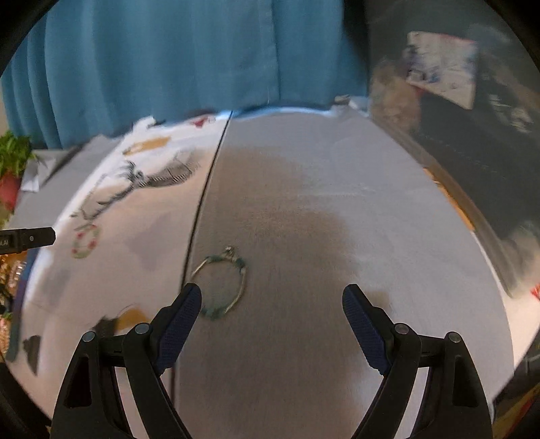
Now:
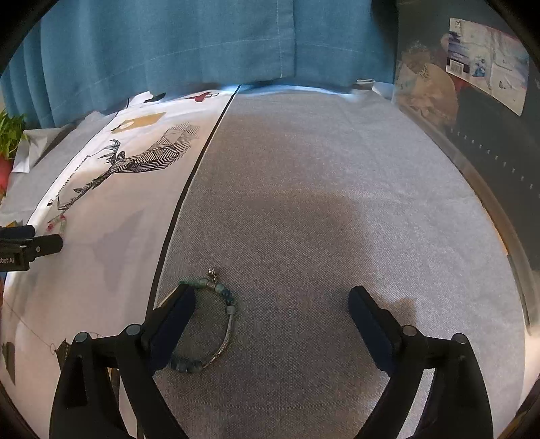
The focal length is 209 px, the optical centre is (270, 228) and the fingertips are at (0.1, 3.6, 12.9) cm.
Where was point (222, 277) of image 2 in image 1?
[236, 252]
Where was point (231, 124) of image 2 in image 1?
[231, 145]
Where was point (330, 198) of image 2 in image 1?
[314, 197]
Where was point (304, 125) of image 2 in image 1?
[291, 141]
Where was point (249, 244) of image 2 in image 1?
[253, 230]
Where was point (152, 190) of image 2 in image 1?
[173, 199]
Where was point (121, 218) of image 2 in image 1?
[151, 220]
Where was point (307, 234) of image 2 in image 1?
[296, 223]
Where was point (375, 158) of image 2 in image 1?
[351, 163]
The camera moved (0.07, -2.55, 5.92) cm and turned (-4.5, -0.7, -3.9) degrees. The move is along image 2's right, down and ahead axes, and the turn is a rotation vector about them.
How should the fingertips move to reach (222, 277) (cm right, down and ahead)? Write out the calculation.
Same point in image 1: (236, 252)
Lens distortion: small
With the camera's turn undone = (236, 252) rotated by (4.5, 0.7, 3.9) degrees = (238, 233)
Shift in y = 233 - 277 = -44 px
Pixels from centre = 233 - 228 = 5 px
Depth = (focal length * move down - pixels from centre * move ahead) / shift = (209 * (-2.55) - 5 * 5.92) / (-44) = (-532.95 - 29.6) / (-44) = -562.55 / (-44) = 12.8 cm
Right of the camera ~ -3.1 cm
Down from the camera ~ 3.1 cm
From the fingertips = (right, down, depth) - fingertips = (-3.1, 3.1, 12.8) - (0.1, 3.6, 12.9) = (-3.2, -0.5, -0.1) cm
If I closed now, would that point be between the fingertips? maybe
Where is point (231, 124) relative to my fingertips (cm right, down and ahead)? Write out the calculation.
Same point in image 1: (231, 145)
Lens distortion: too large to triangulate
Estimated depth ~ 25.6 cm
Right of the camera ~ -5.4 cm
Down from the camera ~ -14.2 cm
From the fingertips = (right, down, depth) - fingertips = (-5.4, -14.2, 25.6) - (0.1, 3.6, 12.9) = (-5.5, -17.8, 12.7) cm
If I closed now, would that point be between the fingertips? no
